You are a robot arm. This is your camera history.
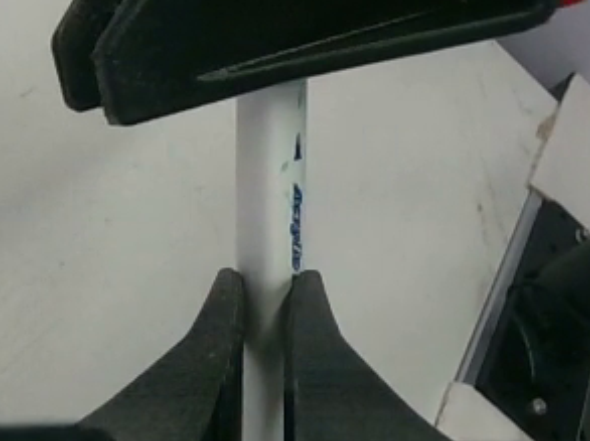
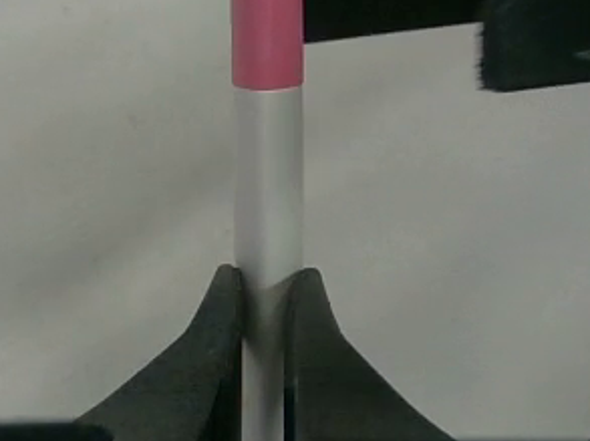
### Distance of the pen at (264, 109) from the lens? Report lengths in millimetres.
131

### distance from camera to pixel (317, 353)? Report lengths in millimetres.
101

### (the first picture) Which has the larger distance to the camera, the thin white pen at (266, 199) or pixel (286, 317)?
thin white pen at (266, 199)

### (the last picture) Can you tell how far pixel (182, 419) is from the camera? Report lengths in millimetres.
82

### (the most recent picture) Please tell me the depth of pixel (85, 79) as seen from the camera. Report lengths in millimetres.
366

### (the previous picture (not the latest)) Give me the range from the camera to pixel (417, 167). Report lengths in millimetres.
533

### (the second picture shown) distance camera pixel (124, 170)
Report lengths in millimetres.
355

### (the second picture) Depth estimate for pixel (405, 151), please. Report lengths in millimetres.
443

